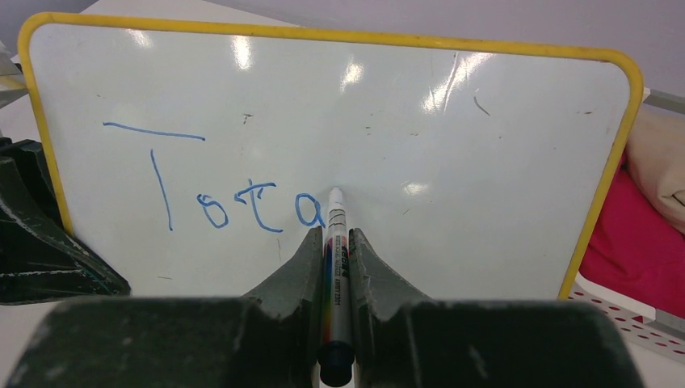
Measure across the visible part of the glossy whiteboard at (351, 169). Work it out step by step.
Real span ~ 34.8 cm
Endpoints: (51, 151), (606, 185)
Span in pixels = sqrt((606 - 51)**2 + (185 - 151)**2) = 556 px
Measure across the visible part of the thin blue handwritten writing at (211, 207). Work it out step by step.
Real span ~ 2.4 cm
Endpoints: (204, 195), (223, 226)
Span in pixels = sqrt((223 - 204)**2 + (226 - 195)**2) = 36 px
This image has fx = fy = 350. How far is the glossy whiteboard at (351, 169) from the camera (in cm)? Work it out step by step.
Depth = focal length * real span / span in pixels = 350 * 34.8 / 556 = 21.9 cm
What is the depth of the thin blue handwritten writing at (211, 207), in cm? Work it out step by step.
Depth = focal length * real span / span in pixels = 350 * 2.4 / 36 = 23.3 cm
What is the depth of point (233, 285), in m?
0.252
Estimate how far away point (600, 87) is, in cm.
18.4
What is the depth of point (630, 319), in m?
0.295
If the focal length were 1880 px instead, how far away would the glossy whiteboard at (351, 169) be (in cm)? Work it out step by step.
Depth = focal length * real span / span in pixels = 1880 * 34.8 / 556 = 117.7 cm
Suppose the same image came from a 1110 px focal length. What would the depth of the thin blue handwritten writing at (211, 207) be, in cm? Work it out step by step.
Depth = focal length * real span / span in pixels = 1110 * 2.4 / 36 = 74.0 cm
